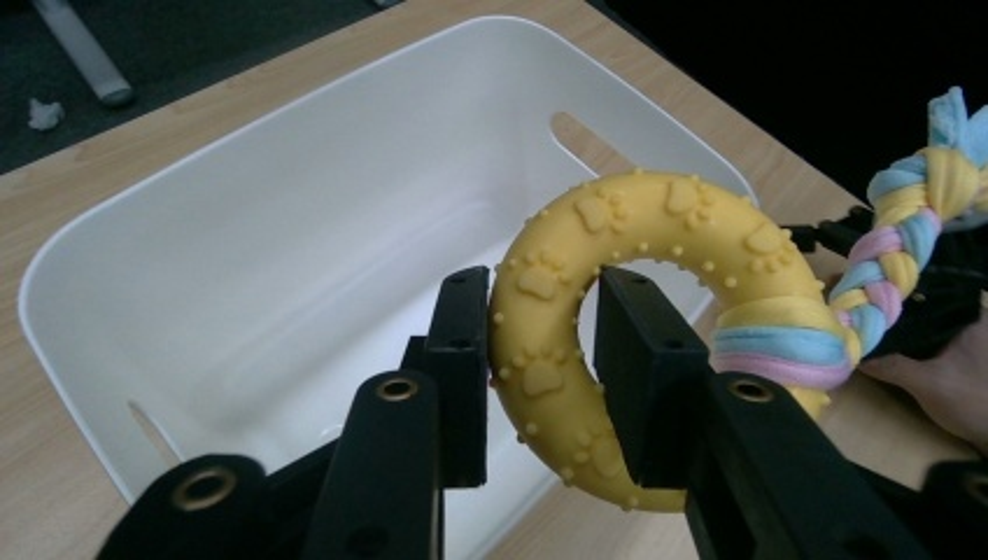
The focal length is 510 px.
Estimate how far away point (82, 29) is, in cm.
109.7
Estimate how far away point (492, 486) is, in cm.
29.7
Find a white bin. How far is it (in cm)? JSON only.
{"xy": [269, 234], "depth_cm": 26.3}
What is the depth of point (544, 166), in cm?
33.3
